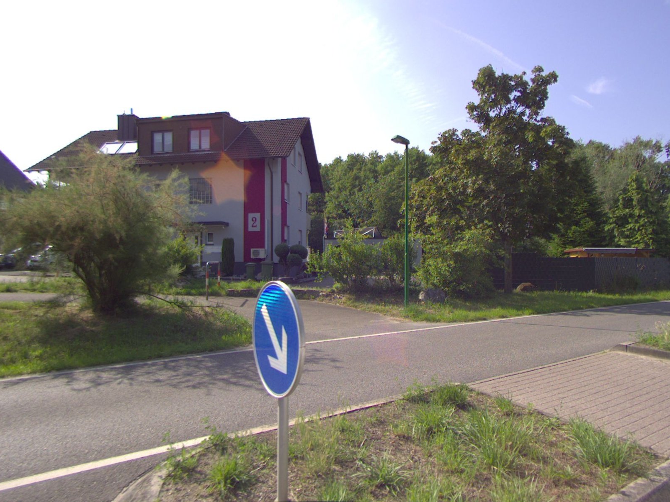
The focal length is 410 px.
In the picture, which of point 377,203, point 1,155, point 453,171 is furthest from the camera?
point 377,203

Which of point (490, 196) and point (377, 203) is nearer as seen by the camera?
point (490, 196)

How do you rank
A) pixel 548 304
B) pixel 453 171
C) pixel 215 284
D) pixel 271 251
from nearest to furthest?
pixel 548 304 < pixel 215 284 < pixel 453 171 < pixel 271 251

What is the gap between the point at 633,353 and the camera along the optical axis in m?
6.12

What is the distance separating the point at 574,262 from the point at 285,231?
52.4 ft

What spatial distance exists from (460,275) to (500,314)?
3766 millimetres

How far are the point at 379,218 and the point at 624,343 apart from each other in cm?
4403

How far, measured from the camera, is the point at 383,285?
1419 centimetres

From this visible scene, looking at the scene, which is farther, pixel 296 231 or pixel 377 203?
pixel 377 203

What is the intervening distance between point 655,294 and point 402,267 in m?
11.1

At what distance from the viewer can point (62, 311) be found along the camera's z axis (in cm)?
820

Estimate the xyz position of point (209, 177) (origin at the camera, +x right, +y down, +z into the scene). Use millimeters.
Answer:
(-7527, -4240, 24374)

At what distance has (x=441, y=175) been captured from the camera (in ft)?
58.3

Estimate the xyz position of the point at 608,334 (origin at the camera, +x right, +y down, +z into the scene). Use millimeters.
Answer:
(4938, 1448, 7611)

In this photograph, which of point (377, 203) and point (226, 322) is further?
point (377, 203)

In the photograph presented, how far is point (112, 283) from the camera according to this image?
28.9 feet

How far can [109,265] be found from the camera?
8.64 meters

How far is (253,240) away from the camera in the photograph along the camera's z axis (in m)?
23.9

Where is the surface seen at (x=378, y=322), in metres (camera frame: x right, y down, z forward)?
(0.95, 1.52, 9.14)

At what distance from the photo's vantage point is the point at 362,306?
468 inches

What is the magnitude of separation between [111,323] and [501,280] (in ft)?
47.8

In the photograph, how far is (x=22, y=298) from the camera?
29.7 ft

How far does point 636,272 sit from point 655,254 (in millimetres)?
3177
